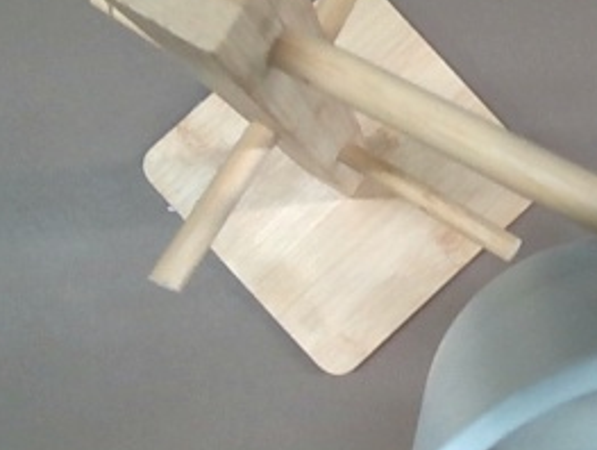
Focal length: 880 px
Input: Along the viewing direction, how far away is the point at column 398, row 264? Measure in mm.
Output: 472 millimeters.
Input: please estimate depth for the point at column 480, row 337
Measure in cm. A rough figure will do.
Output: 16 centimeters.
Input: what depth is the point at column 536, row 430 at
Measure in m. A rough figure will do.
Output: 0.20 meters.
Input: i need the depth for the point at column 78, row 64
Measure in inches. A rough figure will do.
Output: 20 inches.
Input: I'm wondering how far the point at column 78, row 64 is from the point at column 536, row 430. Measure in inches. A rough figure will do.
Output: 15 inches.
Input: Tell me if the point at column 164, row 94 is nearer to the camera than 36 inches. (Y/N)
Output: Y.
